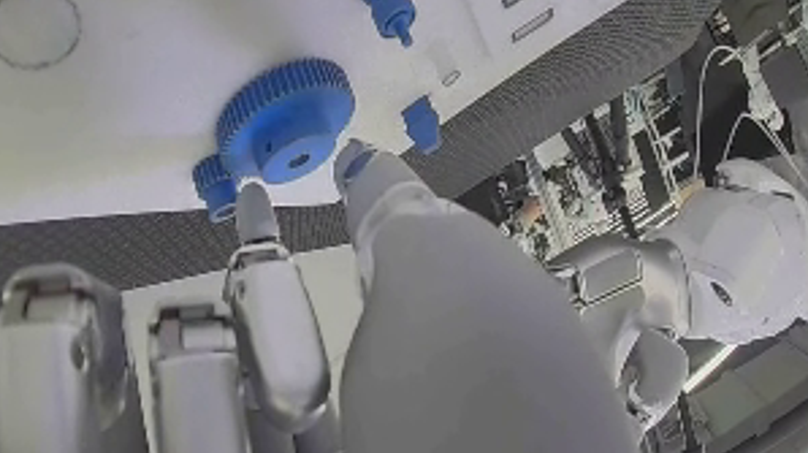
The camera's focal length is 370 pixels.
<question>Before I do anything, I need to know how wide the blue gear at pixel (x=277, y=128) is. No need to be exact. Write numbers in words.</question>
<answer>six centimetres</answer>
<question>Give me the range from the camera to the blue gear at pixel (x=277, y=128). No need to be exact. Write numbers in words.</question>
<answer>fourteen centimetres</answer>
